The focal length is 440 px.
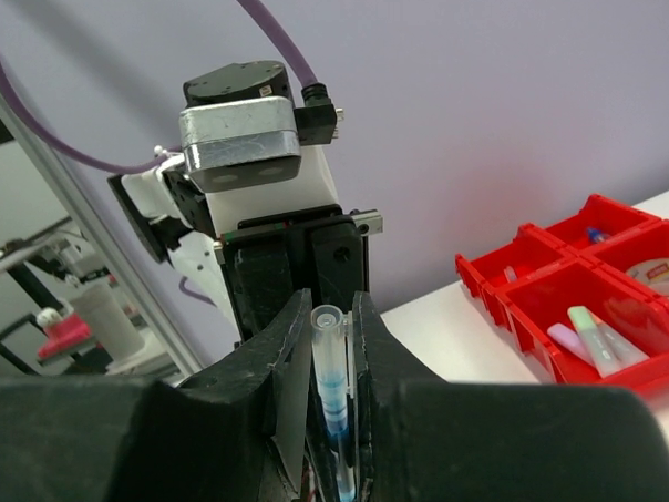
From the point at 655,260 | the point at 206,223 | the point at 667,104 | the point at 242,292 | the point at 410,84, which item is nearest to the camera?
the point at 242,292

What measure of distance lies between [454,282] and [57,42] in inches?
29.03

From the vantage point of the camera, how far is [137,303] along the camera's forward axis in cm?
75.2

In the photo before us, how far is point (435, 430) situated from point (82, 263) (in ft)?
3.40

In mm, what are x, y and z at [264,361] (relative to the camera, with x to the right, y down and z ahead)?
(-14, 22, 87)

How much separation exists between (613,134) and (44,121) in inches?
36.56

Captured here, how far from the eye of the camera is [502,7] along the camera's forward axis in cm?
65.4

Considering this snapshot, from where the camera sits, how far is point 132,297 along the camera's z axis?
2.454ft

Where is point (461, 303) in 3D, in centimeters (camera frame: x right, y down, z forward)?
(20.0, 8.2, 67.8)

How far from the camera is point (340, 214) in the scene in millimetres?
199

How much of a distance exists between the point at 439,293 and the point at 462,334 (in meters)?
0.12

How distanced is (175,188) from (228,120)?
0.19m

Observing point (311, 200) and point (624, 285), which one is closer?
point (311, 200)

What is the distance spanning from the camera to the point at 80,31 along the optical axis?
0.62 m

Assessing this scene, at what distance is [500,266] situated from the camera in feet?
2.32

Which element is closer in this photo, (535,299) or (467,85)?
(535,299)

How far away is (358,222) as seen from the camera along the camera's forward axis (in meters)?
0.21

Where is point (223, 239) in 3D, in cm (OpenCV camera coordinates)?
(-4.8, -0.5, 19.0)

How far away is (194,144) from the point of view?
0.499ft

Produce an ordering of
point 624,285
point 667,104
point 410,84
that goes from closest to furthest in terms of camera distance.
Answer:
point 624,285 → point 410,84 → point 667,104

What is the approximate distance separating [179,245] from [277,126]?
40.3 centimetres

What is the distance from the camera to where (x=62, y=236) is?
0.88 m

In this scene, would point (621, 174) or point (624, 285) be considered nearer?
point (624, 285)
